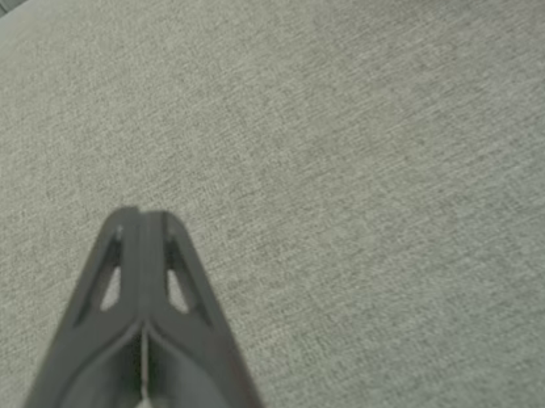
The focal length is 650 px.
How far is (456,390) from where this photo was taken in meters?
0.160

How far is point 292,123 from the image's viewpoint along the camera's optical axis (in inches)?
8.70

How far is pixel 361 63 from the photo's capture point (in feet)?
0.742

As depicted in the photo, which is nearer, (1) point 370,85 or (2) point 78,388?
(2) point 78,388

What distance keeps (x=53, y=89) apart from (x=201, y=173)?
113 mm

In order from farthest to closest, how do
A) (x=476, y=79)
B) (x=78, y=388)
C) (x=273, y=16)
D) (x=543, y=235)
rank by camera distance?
1. (x=273, y=16)
2. (x=476, y=79)
3. (x=543, y=235)
4. (x=78, y=388)

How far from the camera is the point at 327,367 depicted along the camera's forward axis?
0.563 feet

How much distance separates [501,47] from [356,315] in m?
0.094

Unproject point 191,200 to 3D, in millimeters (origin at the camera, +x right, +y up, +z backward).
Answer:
(-27, 1, -216)

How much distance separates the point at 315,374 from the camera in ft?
0.563

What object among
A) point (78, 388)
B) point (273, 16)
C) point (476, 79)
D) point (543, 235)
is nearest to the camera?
point (78, 388)

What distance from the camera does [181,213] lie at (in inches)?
8.43

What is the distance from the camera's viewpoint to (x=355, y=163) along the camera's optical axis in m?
0.203

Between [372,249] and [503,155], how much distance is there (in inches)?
1.66

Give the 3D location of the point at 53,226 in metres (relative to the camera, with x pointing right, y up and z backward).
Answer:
(-0.080, -0.009, -0.233)

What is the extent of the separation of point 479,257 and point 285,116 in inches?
3.10

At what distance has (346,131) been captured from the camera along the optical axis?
211 millimetres

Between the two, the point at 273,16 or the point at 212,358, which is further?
the point at 273,16

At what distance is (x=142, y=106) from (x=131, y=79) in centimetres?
2.2

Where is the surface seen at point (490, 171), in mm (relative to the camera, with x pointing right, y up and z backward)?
(56, 9, -188)

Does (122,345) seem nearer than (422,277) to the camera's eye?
Yes

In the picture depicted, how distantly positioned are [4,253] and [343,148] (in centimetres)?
12.9

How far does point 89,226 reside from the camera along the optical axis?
0.742ft
